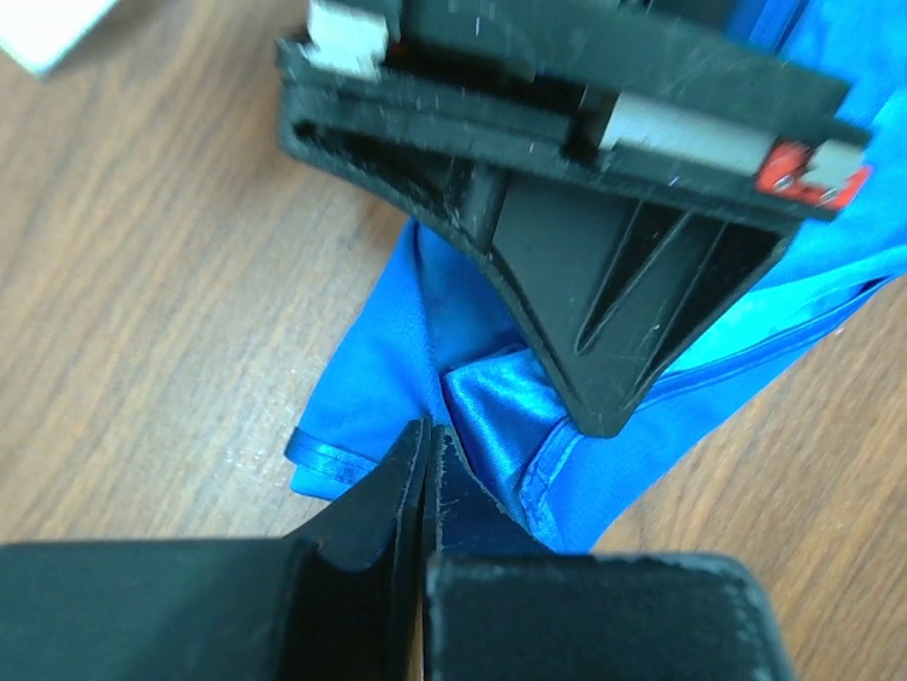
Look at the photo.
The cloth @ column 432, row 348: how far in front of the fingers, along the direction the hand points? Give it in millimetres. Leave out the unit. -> 27
